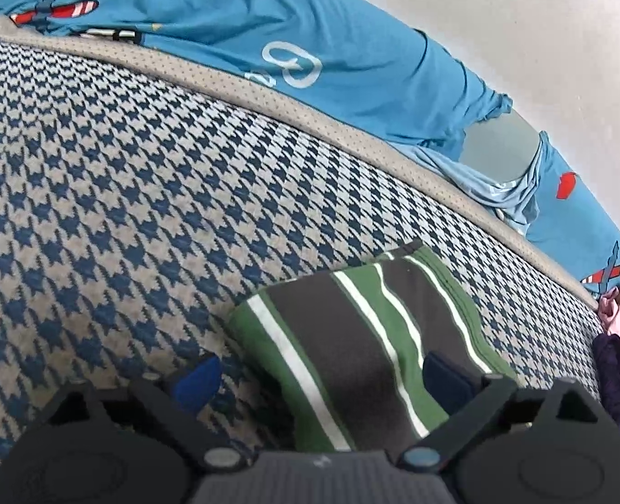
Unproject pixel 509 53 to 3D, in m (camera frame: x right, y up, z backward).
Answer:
(0.308, 0.322, -0.399)

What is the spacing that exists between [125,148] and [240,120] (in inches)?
5.20

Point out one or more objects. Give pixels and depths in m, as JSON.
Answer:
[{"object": "white wall", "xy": [541, 33], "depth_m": 0.362}, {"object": "bright blue printed sheet", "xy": [241, 24], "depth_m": 0.324}, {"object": "blue-and-beige houndstooth bedcover", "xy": [132, 183], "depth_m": 0.216}]

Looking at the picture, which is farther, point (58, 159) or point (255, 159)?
point (255, 159)

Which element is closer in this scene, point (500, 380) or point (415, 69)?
point (500, 380)

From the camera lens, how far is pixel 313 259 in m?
0.249

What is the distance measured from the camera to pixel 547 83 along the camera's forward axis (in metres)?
0.416

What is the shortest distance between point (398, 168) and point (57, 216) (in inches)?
14.16

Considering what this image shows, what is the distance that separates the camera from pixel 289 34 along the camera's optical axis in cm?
34.1

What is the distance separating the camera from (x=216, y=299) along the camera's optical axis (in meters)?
0.194

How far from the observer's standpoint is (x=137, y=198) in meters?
0.210

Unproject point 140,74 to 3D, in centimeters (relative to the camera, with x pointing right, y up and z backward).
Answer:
(-19.3, 20.6, -31.4)

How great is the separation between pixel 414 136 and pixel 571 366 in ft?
1.259

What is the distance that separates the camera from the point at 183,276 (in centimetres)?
19.3

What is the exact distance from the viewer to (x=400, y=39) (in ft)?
1.160

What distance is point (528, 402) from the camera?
7.0 centimetres

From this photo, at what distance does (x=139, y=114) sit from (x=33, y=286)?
0.628 ft

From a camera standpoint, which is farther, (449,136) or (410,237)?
(449,136)
